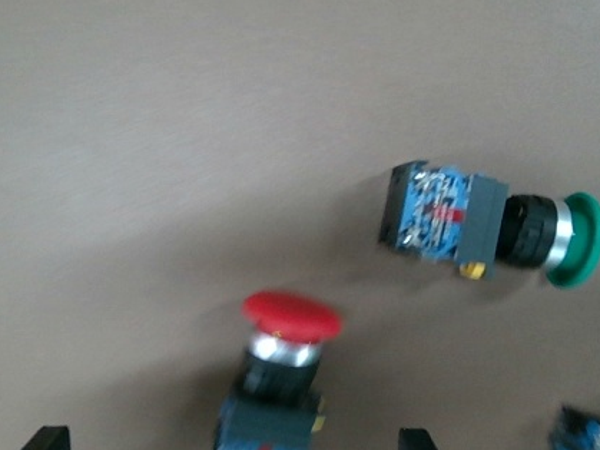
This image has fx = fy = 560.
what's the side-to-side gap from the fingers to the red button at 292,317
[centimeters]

Right 1.9 cm.

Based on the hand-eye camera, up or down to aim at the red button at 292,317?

Up.

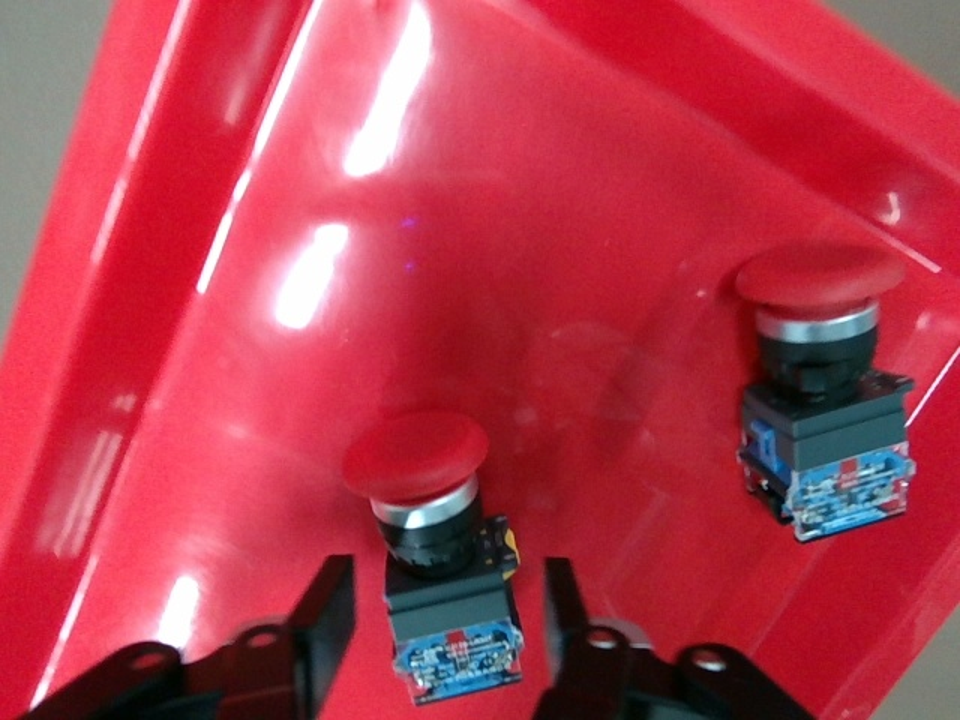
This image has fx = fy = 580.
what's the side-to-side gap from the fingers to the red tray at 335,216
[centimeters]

Left 3.0 cm.

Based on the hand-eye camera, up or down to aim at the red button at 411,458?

Up.

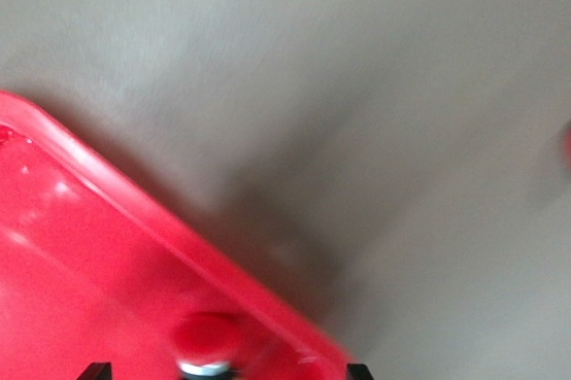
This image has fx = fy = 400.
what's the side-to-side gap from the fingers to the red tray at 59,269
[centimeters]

Left 9.9 cm.

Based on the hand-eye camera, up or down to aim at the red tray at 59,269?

Up.

